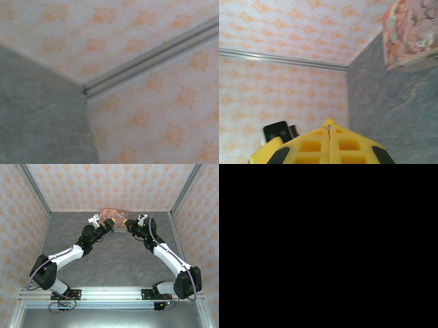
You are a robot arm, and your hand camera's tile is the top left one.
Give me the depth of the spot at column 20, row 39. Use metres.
0.645 metres
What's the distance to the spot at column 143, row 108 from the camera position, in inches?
31.1 inches
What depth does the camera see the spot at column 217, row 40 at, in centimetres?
74.6 centimetres
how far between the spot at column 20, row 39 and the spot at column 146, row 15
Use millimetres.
256 millimetres
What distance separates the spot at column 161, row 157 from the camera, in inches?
28.7 inches
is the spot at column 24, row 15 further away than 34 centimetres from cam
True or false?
true
